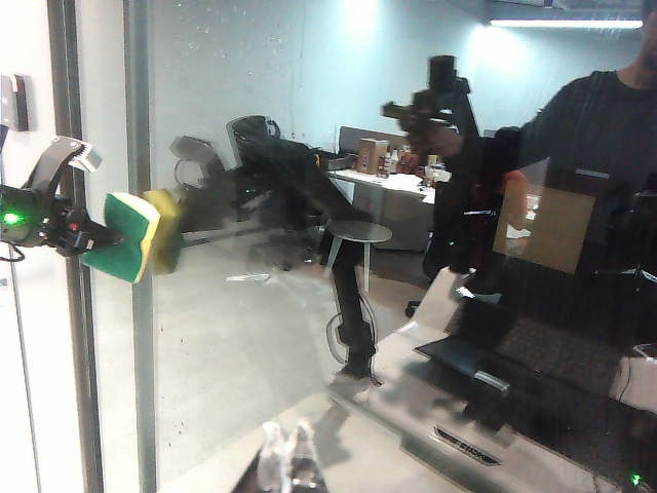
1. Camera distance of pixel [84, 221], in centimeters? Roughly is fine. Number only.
52
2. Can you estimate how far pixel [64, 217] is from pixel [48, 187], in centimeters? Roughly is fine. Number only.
4
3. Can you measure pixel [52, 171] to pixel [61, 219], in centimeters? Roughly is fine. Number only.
5
